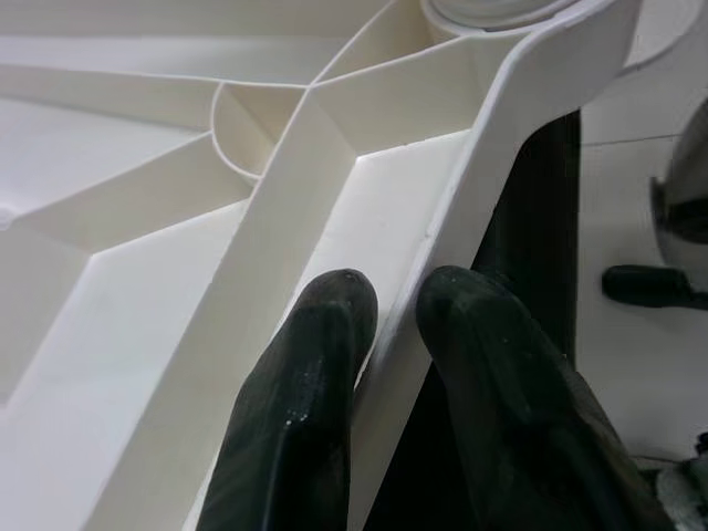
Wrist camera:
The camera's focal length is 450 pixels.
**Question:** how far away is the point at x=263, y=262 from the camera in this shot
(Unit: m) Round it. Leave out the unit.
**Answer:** 0.14

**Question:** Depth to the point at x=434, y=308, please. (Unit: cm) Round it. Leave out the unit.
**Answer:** 8

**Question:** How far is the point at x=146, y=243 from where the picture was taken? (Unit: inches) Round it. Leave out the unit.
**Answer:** 8

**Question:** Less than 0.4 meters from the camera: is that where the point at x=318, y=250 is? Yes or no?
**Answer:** Yes

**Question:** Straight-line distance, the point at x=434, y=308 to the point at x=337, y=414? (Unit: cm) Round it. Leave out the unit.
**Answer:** 3

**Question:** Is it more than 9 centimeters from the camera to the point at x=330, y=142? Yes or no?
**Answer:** Yes

